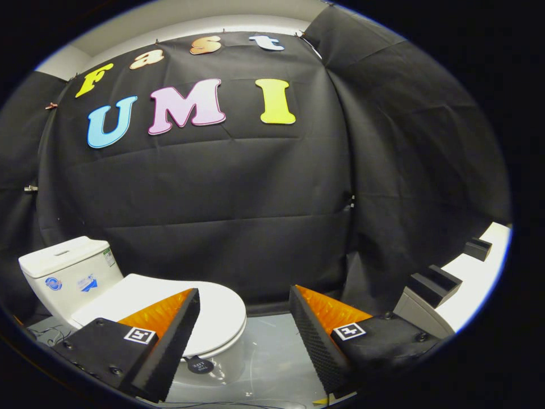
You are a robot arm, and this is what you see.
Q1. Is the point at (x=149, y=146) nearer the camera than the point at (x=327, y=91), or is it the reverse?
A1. point at (x=149, y=146)

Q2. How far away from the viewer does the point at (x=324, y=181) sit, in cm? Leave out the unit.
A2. 87.5

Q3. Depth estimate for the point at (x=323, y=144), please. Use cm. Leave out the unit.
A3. 86.1

